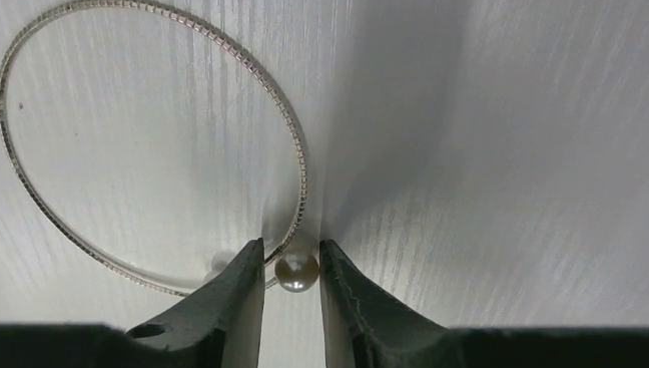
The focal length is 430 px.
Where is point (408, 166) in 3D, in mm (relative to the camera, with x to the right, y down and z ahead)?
(24, -5, 130)

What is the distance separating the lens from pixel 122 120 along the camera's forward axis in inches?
5.23

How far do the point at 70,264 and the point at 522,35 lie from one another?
182mm

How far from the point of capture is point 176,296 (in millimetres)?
177

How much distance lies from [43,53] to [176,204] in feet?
0.200

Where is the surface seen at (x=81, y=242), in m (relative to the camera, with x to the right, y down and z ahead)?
(-0.097, 0.023, 0.166)

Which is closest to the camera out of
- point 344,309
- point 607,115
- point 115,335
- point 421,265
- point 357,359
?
point 115,335

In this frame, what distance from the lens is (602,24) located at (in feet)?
0.339

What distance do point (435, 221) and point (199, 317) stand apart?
0.085m

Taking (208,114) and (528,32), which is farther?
(208,114)

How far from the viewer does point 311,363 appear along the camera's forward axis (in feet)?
0.622

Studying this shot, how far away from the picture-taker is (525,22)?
105 mm

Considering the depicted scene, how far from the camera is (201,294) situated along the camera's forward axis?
92 millimetres

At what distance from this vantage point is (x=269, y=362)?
0.193 m

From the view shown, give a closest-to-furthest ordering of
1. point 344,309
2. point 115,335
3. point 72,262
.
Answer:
point 115,335 → point 344,309 → point 72,262

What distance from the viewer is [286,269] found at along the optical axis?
0.498ft

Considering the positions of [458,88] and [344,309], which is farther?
[458,88]

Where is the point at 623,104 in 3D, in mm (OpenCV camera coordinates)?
(74, -19, 112)

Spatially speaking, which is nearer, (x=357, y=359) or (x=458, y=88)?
(x=357, y=359)

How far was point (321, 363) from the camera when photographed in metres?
0.189

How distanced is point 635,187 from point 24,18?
0.178 meters

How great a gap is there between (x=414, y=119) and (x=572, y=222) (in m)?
0.058

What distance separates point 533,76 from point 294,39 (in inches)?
2.37
